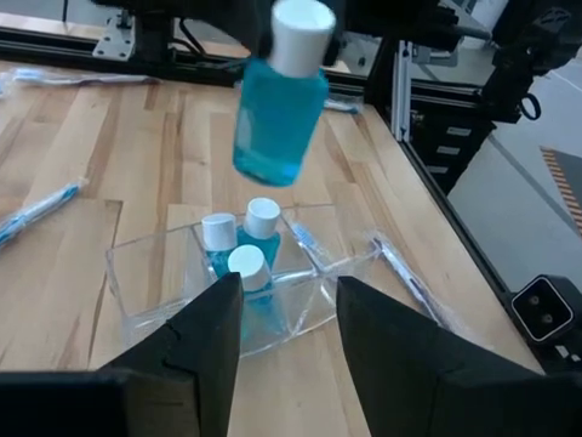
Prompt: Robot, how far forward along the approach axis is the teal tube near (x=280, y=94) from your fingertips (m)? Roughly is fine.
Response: About 0.07 m.

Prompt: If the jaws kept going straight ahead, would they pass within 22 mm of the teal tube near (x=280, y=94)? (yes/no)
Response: no

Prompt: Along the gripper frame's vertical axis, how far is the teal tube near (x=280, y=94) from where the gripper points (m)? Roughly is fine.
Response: Up by 0.05 m.

